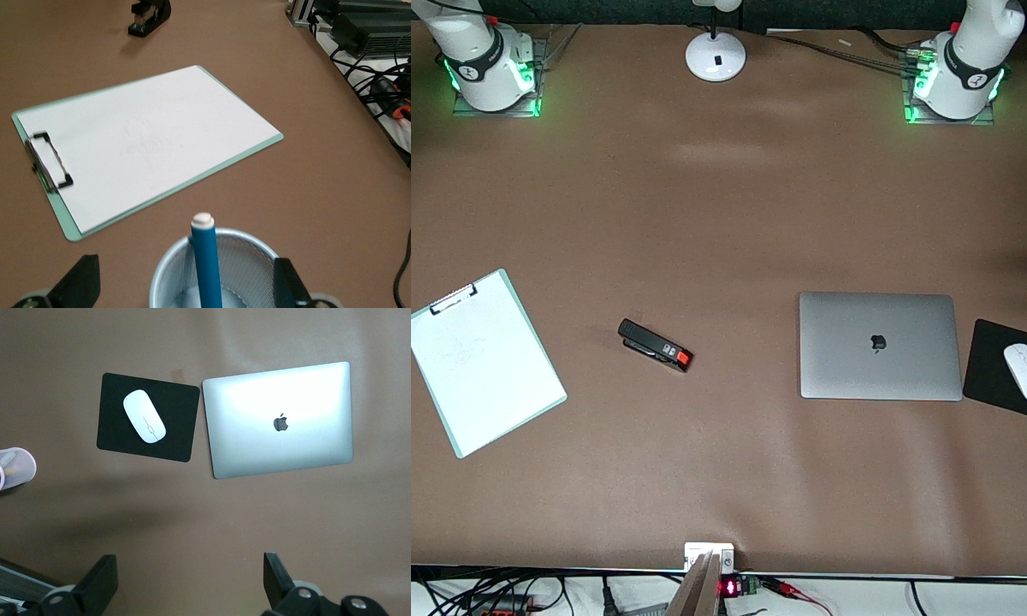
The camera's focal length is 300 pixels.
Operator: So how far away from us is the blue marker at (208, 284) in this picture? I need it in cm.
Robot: 18.8 centimetres.
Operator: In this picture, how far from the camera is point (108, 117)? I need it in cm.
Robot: 41.5 centimetres.
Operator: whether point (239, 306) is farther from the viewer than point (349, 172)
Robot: No.
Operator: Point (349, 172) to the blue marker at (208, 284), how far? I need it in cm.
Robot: 29.3 centimetres.
